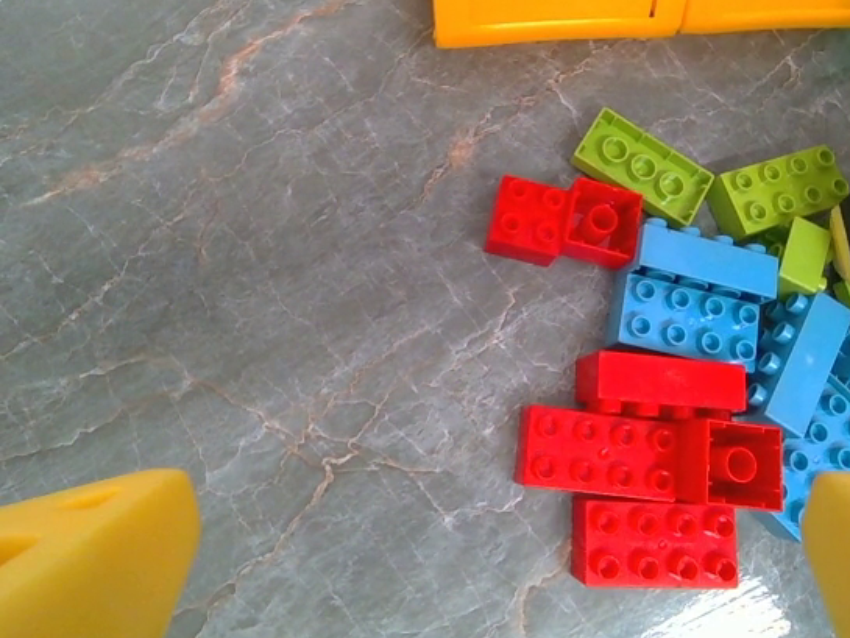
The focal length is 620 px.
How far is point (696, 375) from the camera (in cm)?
25.0
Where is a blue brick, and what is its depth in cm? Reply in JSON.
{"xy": [657, 314], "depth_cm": 26.8}
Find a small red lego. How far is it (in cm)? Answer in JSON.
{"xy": [635, 384], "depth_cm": 24.5}
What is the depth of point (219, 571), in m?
0.232
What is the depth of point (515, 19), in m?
0.281
